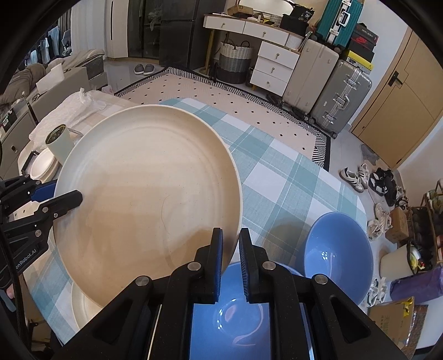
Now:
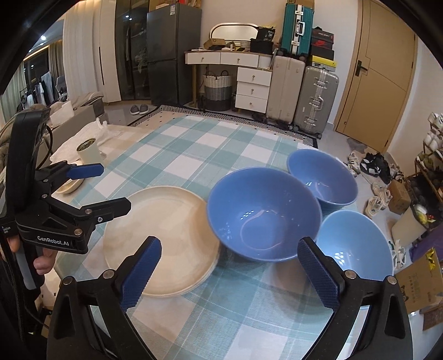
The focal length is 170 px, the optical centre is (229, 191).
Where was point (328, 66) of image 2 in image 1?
[363, 66]
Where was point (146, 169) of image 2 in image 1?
hidden
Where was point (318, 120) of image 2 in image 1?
[338, 119]
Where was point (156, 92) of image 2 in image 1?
[166, 53]
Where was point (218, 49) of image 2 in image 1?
[243, 18]
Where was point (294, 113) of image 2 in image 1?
[313, 104]
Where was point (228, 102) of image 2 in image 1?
[243, 76]
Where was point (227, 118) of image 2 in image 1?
[238, 95]
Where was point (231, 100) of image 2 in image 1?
[247, 74]
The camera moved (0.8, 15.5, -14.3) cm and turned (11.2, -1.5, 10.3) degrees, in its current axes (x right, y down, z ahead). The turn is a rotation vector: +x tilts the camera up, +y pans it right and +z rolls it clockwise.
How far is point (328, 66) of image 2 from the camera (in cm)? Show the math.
In image 1: (363, 66)
Lens distortion: too large to triangulate
Depth ≈ 119.8 cm
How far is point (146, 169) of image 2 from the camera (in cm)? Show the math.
In image 1: hidden, so can't triangulate
Depth ≈ 42.9 cm
